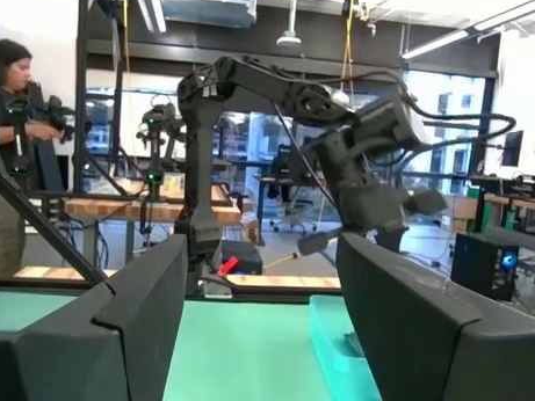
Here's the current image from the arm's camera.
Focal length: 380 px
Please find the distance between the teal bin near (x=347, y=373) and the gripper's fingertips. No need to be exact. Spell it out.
Four hundred one millimetres
